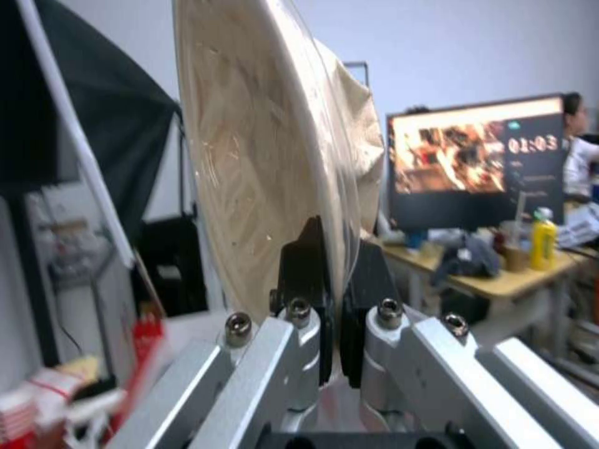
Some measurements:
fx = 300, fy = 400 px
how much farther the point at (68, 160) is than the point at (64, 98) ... 16cm
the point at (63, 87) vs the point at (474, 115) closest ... The point at (63, 87)
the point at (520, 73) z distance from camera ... 328cm
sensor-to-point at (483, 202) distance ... 120cm
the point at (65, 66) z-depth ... 91cm
